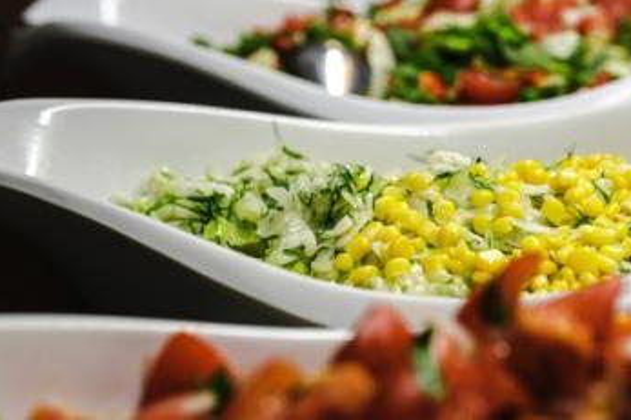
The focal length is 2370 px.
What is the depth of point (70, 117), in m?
0.930
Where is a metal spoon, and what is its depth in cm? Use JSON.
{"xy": [330, 68], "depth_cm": 109.0}
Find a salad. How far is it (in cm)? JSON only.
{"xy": [470, 213], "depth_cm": 86.3}
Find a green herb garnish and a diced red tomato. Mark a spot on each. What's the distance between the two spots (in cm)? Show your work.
Green herb garnish: pixel (428, 366), depth ~ 66.5 cm
Diced red tomato: pixel (182, 368), depth ~ 69.7 cm
Difference in the image plane ~ 7.2 cm
Depth difference = 69.7 - 66.5 = 3.2 cm
Total distance = sqrt(difference in the image plane**2 + depth difference**2) = sqrt(7.2**2 + 3.2**2) = 7.9 cm
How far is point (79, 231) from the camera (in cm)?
82.8
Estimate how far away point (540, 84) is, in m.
1.076
